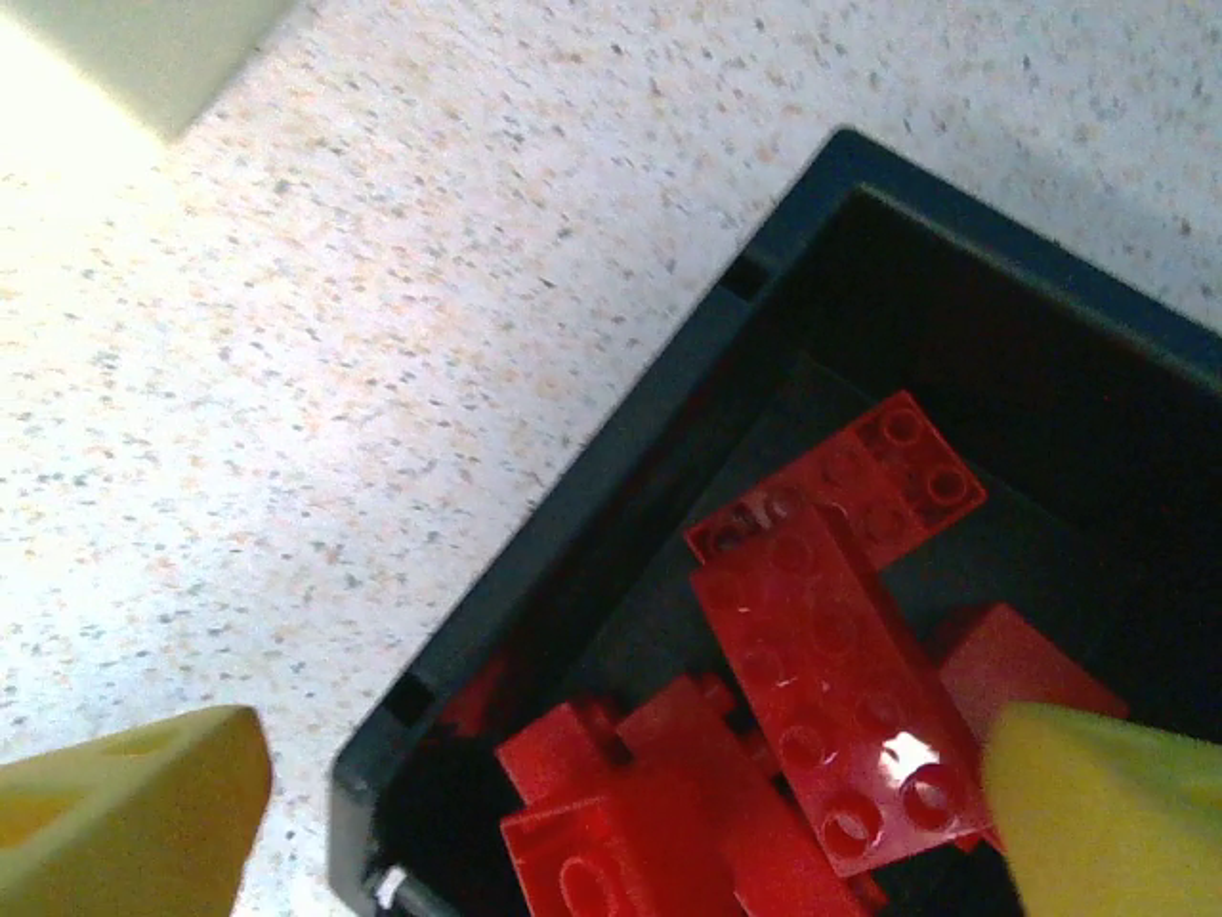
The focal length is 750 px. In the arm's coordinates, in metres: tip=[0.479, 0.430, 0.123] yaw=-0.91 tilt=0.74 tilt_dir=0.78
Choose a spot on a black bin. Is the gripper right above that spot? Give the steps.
Black bin: pixel (573, 554)
Going straight down, the gripper lands at: (656, 717)
Error right in the picture ~ -0.011 m
Error up in the picture ~ 0.027 m
Picture right, in the arm's axes = (cos(yaw), sin(yaw)) = (cos(-0.91), sin(-0.91)) = (0.614, -0.790)
Picture up, in the arm's axes = (-sin(yaw), cos(yaw)) = (0.790, 0.614)
Move = error right * picture right + error up * picture up = -0.011 * (0.614, -0.790) + 0.027 * (0.790, 0.614) = (0.015, 0.025) m
New position = tip + move = (0.479, 0.430) + (0.015, 0.025) = (0.494, 0.455) m
Distance to move = sqrt(0.015**2 + 0.025**2) = 0.029 m
Lined up (within 0.02 m)? 0.029 >= 0.02, so no
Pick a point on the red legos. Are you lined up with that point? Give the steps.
Red legos: pixel (841, 688)
Going straight down, the gripper lands at: (656, 717)
Error right in the picture ~ 0.036 m
Error up in the picture ~ 0.005 m
Picture right, in the arm's axes = (cos(yaw), sin(yaw)) = (cos(-0.91), sin(-0.91)) = (0.614, -0.790)
Picture up, in the arm's axes = (-sin(yaw), cos(yaw)) = (0.790, 0.614)
Move = error right * picture right + error up * picture up = 0.036 * (0.614, -0.790) + 0.005 * (0.790, 0.614) = (0.026, -0.025) m
New position = tip + move = (0.479, 0.430) + (0.026, -0.025) = (0.505, 0.405) m
Distance to move = sqrt(0.026**2 + (-0.025)**2) = 0.036 m
Lined up (within 0.02 m)? 0.036 >= 0.02, so no
